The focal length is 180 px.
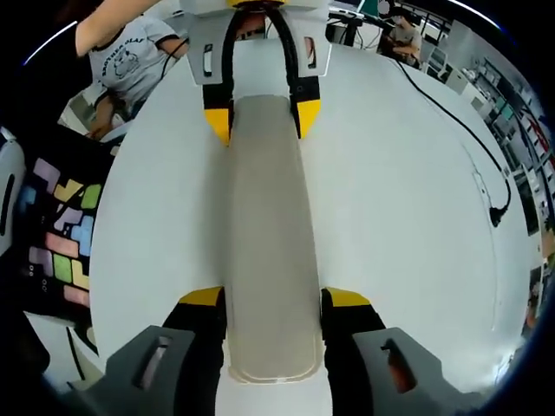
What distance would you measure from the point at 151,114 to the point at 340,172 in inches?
10.50

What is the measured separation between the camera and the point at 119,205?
5.57 inches

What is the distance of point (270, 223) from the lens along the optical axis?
103 mm

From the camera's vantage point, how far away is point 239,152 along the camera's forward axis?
124 millimetres

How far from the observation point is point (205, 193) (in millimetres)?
147

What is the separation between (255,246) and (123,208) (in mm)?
153

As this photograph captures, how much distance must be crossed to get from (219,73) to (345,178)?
0.135 m

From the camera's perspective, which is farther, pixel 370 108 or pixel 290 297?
pixel 370 108

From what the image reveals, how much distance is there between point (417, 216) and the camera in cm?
14.0

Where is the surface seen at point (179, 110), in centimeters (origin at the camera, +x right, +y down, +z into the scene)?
(-12.8, -13.0, 19.6)

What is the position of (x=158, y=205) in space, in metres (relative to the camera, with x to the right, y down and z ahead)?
(-0.106, -0.002, 0.142)

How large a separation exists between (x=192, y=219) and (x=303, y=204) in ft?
0.293

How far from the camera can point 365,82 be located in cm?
23.4

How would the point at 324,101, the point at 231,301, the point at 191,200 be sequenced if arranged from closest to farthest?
the point at 231,301, the point at 191,200, the point at 324,101

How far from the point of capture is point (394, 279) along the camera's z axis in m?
0.119

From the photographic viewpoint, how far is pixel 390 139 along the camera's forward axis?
0.177m

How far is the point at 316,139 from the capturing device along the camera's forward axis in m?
0.171

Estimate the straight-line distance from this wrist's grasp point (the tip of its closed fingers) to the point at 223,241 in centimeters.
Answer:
5.9

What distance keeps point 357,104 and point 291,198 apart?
0.634 feet

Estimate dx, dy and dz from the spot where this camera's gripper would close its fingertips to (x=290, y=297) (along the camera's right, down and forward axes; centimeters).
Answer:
(-0.3, -0.9, -4.2)

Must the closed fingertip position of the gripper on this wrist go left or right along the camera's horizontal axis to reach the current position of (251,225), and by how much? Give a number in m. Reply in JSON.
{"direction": "left", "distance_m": 0.024}

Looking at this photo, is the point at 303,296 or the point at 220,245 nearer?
the point at 303,296

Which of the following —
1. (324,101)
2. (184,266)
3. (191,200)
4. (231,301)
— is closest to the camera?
(231,301)

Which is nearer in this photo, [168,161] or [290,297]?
[290,297]

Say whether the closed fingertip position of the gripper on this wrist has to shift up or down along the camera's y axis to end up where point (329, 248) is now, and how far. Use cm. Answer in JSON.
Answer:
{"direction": "up", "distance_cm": 2.5}

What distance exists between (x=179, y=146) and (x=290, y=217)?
14.8 centimetres

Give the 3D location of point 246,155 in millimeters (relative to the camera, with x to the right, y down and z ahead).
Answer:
(-20, -36, 122)
